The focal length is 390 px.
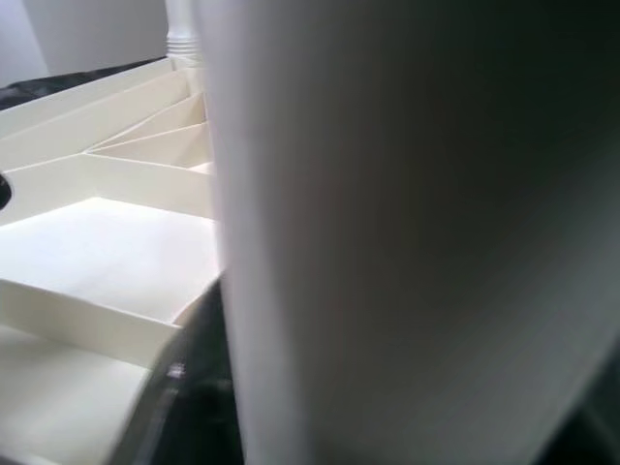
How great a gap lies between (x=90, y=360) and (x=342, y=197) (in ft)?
0.59

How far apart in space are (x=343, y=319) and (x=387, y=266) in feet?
0.04

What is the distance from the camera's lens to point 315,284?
0.05m

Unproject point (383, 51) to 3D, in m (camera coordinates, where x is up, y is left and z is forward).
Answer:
(0.018, -0.008, 0.040)

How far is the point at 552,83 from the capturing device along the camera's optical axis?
40 millimetres

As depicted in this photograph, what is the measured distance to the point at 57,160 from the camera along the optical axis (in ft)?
1.00

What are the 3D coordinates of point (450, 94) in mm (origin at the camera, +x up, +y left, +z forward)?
(14, -15, 42)

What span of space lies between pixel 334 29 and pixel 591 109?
0.092ft

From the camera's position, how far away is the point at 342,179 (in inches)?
1.85

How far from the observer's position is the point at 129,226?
27.3cm

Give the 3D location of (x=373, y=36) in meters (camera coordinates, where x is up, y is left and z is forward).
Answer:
(0.019, -0.006, 0.039)

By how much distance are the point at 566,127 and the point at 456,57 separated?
1.5 cm

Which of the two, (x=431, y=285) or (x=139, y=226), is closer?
(x=431, y=285)

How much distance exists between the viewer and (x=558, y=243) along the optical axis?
50 mm

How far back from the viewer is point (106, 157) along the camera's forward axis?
0.30m

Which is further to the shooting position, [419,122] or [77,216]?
[77,216]

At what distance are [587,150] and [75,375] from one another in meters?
0.20

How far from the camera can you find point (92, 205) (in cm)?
29.2

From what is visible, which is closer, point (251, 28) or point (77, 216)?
point (251, 28)

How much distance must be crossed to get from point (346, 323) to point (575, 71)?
0.04m

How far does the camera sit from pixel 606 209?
4.9cm
